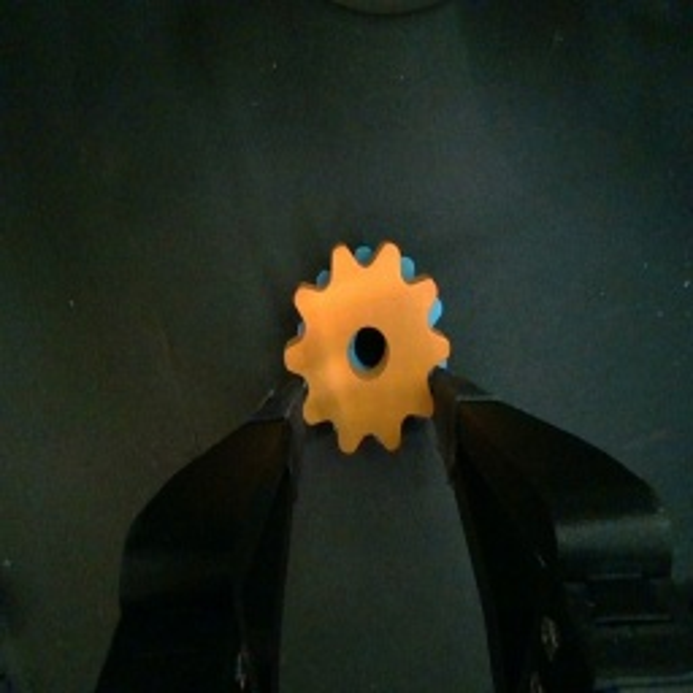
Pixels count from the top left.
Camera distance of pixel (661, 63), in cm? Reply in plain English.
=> Seen from the camera, pixel (661, 63) lies at a depth of 15.5 cm.
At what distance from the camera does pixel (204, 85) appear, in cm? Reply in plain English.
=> From the viewpoint of this photo, pixel (204, 85) is 15.2 cm away.
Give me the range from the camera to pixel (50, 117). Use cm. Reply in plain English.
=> From where the picture was taken, pixel (50, 117) is about 15.2 cm away.
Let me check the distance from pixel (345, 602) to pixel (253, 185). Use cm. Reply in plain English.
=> In the real scene, pixel (345, 602) and pixel (253, 185) are separated by 12.6 cm, point to point.
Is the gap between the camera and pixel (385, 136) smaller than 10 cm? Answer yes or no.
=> no
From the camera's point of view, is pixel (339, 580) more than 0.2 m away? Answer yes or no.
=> no
